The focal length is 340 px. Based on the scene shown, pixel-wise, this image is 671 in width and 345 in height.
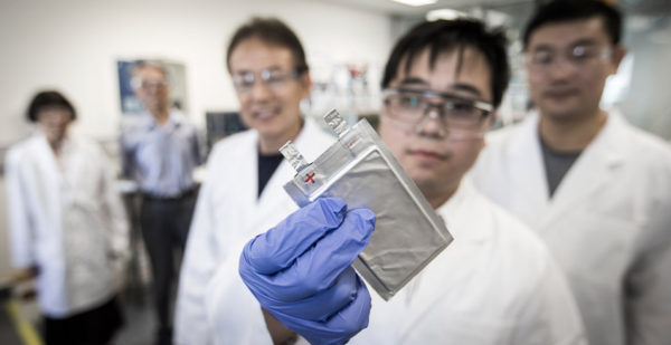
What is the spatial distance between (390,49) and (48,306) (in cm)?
201

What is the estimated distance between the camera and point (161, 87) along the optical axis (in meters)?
2.00

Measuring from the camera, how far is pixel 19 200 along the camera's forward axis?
1520 millimetres

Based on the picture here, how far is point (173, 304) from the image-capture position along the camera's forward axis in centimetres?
230

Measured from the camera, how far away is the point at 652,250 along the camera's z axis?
97 cm

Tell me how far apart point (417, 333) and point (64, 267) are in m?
1.82

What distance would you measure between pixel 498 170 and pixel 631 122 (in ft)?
7.87

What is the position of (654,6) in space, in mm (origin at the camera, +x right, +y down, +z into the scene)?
(2241, -1170, 2369)

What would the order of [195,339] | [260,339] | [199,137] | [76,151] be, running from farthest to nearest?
1. [199,137]
2. [76,151]
3. [195,339]
4. [260,339]

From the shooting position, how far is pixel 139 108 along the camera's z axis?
2.41 meters

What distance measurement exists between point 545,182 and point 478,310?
2.20 feet

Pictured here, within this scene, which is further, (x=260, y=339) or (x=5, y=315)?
(x=5, y=315)

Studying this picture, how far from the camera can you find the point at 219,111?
215 centimetres

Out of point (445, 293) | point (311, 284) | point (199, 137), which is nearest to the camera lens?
point (311, 284)

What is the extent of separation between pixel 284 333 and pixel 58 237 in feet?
5.70

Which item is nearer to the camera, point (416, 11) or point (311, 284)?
point (311, 284)

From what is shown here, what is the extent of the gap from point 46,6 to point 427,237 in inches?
53.7

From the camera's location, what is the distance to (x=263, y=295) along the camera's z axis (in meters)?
0.33

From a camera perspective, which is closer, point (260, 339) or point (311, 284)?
point (311, 284)

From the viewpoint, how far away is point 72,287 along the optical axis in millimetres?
1670

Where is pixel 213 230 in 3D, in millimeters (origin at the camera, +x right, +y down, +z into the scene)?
(-324, 154, 894)

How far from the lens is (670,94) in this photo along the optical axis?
2561 millimetres

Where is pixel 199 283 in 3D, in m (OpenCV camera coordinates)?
(-0.38, 0.31, 0.93)
